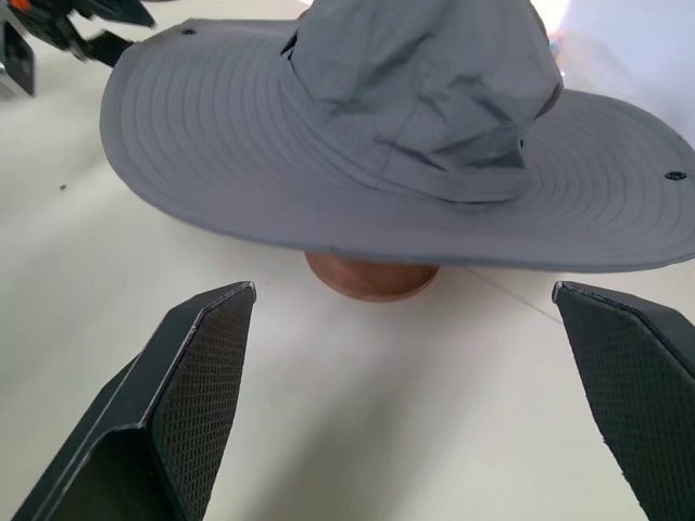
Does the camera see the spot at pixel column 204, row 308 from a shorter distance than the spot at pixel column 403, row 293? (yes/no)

yes

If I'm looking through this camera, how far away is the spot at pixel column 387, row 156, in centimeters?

Looks like 19.8 cm.

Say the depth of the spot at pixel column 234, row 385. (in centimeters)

The camera is 8.7 cm from the spot at pixel column 234, row 385.

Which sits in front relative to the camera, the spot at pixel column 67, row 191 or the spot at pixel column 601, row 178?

Pretty sure it's the spot at pixel column 601, row 178.

